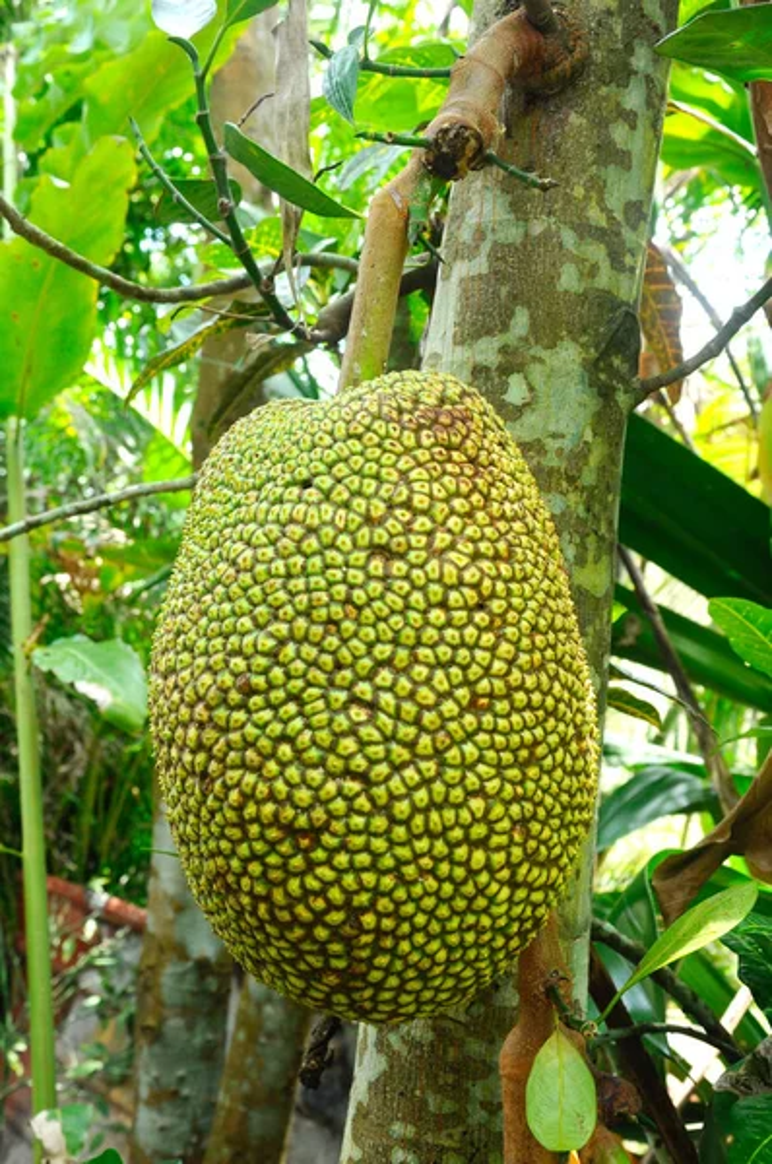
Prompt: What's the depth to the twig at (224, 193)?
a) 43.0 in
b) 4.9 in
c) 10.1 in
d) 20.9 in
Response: a) 43.0 in

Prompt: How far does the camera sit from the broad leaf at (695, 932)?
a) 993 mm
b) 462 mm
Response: a) 993 mm

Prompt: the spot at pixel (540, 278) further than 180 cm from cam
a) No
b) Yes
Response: a) No

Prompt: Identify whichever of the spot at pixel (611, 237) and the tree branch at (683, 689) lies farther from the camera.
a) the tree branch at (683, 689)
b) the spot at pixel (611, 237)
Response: a) the tree branch at (683, 689)

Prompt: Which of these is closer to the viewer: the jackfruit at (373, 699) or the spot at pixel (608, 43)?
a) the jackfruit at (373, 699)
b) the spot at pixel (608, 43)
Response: a) the jackfruit at (373, 699)

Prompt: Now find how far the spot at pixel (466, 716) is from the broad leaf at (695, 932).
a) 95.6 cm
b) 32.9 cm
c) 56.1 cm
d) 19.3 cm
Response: d) 19.3 cm

